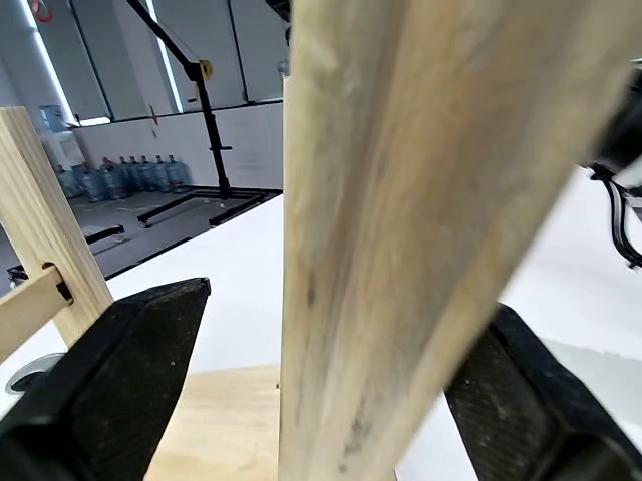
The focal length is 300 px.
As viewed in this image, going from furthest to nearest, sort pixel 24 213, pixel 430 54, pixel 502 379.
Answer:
pixel 24 213
pixel 502 379
pixel 430 54

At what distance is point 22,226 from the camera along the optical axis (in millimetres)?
147

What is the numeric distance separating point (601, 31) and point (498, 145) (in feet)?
0.048

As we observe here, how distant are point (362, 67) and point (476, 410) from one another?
0.068 meters

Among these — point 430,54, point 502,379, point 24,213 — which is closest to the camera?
point 430,54

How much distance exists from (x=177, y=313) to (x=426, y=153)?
69mm

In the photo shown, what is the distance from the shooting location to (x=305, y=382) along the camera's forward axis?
73 millimetres

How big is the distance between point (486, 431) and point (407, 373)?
20 millimetres

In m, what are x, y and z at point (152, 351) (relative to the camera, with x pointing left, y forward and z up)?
(0.037, 0.067, -0.019)

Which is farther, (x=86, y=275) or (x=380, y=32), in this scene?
(x=86, y=275)

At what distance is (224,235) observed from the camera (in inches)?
23.34

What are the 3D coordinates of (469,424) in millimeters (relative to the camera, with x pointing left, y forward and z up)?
(-32, 67, -35)

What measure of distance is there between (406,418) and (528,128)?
2.35 inches

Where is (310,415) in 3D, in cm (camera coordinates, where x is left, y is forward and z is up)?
(0.3, 7.7, -3.9)

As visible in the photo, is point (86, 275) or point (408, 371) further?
point (86, 275)

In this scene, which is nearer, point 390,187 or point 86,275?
point 390,187

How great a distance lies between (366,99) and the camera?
0.040 meters

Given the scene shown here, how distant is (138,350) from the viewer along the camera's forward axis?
0.062 metres

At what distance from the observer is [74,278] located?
0.173m

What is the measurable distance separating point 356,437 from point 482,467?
1.05 inches

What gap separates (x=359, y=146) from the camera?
4.3 cm

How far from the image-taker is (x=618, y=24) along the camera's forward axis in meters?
0.032

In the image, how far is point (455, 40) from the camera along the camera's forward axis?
34 mm
